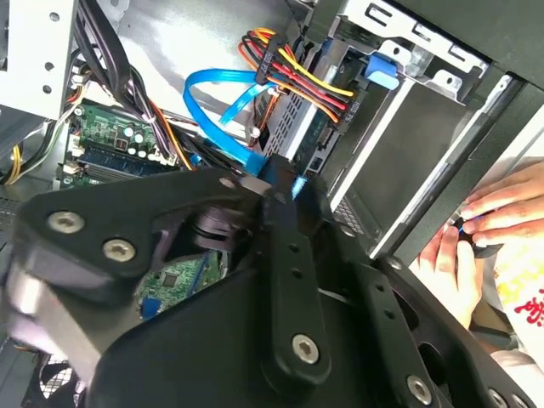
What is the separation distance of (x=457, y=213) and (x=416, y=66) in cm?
32.0

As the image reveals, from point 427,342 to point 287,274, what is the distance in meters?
0.051

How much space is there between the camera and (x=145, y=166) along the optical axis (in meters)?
0.313

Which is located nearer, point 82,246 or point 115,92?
point 82,246

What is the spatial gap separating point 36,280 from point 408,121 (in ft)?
0.832

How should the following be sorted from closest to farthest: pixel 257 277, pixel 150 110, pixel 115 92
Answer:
pixel 257 277, pixel 115 92, pixel 150 110

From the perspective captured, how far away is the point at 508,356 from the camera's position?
600mm

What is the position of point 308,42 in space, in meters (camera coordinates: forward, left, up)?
(0.228, -0.026, 0.109)

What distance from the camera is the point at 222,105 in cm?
32.2

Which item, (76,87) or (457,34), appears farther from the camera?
(76,87)

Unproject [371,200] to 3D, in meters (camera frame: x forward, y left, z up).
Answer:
(0.276, -0.083, 0.002)

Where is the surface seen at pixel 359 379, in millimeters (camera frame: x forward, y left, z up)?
(70, -19, -37)

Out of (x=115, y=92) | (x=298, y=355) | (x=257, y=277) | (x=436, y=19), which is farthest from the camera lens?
(x=115, y=92)

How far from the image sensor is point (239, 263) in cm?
10.8

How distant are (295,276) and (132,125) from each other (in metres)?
0.266

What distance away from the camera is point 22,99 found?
0.145 meters

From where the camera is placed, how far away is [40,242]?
62 mm

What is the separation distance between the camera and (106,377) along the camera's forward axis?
0.051m

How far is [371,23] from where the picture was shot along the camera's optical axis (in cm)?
14.3

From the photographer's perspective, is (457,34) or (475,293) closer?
(457,34)

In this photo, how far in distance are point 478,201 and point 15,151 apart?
1.577 ft

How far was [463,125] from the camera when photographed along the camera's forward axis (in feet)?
0.604

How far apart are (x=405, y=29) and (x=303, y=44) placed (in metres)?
0.098
